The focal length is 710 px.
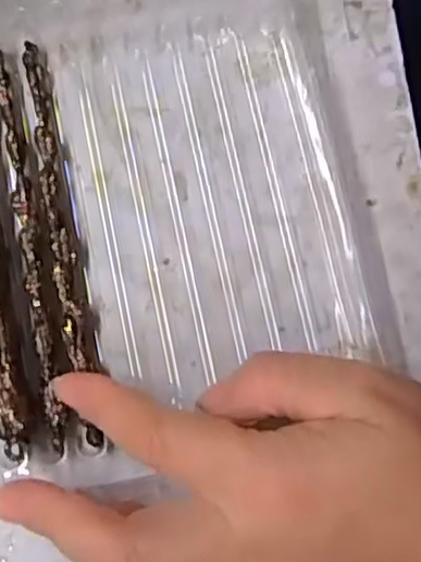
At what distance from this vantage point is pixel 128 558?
0.195 meters

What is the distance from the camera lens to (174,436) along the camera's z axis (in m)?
0.210

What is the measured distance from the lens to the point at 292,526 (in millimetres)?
196

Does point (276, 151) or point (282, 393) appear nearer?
point (282, 393)

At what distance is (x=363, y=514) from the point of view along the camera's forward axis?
196 mm

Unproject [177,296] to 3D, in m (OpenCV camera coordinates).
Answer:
(-0.012, 0.006, 0.261)

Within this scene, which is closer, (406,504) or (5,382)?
(406,504)

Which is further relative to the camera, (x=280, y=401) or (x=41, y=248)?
(x=41, y=248)

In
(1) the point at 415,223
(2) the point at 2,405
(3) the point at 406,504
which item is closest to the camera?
(3) the point at 406,504

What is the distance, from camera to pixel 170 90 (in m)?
0.279

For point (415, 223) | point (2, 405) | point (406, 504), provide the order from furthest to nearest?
point (415, 223), point (2, 405), point (406, 504)

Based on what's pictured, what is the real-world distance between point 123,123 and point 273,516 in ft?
0.520

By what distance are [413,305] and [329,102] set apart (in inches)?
3.40

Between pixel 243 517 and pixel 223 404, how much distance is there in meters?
0.037

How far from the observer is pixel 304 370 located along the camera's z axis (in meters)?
0.217

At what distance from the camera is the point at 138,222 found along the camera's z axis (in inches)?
10.50

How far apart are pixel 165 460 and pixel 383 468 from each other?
62mm

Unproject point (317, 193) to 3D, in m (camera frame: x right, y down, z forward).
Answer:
(0.041, -0.034, 0.272)

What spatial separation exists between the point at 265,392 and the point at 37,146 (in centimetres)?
12.7

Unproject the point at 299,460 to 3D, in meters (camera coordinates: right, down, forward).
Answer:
(0.025, 0.050, 0.199)

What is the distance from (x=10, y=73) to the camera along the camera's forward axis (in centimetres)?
27.5

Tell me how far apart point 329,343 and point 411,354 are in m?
0.030

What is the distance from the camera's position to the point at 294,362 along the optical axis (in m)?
0.220
